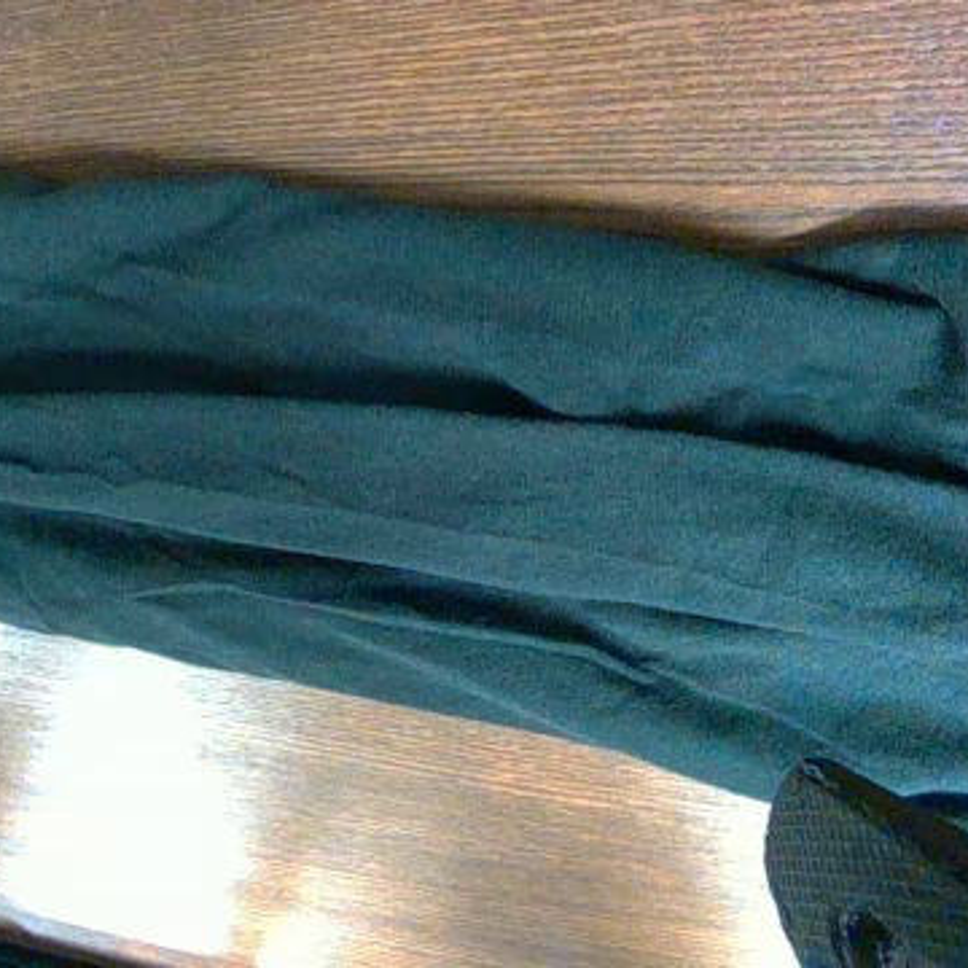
Projected onto the approach axis, the distance from the fingertips to the dark grey-green cloth garment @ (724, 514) comes to 15.0 cm.
With the gripper as reference, the dark grey-green cloth garment sits to the right.
